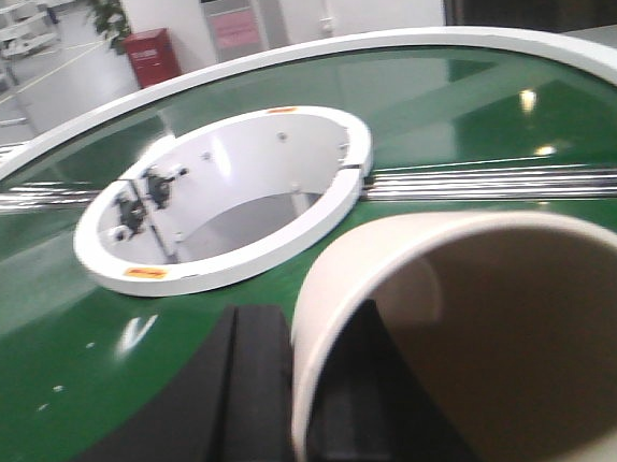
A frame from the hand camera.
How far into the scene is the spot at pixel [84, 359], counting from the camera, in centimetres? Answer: Depth: 75.8 centimetres.
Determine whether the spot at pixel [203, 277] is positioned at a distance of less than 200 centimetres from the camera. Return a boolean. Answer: True
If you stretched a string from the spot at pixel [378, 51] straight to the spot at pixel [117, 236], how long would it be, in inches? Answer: Roughly 37.7 inches.
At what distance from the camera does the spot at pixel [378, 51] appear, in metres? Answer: I'd say 1.573 metres.
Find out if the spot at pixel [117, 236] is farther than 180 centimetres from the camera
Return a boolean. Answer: False
